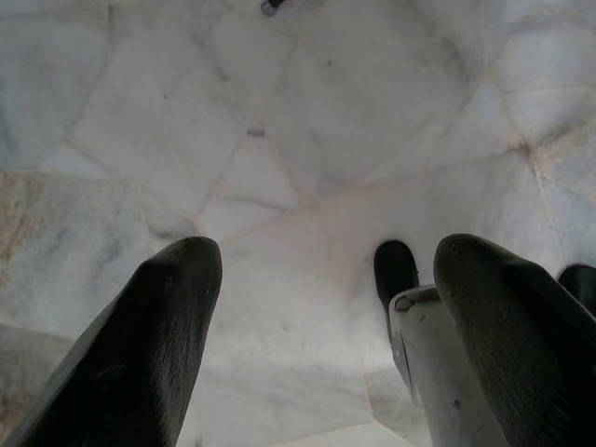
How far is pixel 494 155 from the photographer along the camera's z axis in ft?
2.11

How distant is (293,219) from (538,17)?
54.0cm

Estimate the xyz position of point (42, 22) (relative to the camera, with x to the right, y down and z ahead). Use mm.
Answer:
(-570, -441, 827)

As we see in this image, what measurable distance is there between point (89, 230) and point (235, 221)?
11.85 inches

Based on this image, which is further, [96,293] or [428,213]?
[96,293]

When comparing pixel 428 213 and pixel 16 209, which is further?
pixel 16 209

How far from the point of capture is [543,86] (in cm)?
63.6

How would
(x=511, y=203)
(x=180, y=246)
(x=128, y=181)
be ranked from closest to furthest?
1. (x=180, y=246)
2. (x=511, y=203)
3. (x=128, y=181)

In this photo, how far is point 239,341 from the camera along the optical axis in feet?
2.30

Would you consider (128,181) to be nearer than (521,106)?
No

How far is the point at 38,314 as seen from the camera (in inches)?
30.12

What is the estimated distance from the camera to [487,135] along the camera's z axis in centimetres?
64.5

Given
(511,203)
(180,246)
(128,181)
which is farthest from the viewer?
(128,181)

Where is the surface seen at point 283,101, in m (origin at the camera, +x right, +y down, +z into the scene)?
(-0.034, -0.221, 0.689)

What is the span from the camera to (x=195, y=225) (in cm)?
71.4

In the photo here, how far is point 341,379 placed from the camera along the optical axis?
26.64 inches

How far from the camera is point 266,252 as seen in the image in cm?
69.4

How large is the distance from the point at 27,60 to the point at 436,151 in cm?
88.1

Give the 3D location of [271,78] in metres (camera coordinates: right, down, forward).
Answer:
(-0.056, -0.264, 0.691)

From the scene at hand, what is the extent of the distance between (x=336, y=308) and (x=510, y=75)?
19.70 inches

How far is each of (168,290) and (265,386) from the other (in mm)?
691

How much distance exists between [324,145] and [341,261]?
0.683 ft

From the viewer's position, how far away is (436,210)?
654 mm
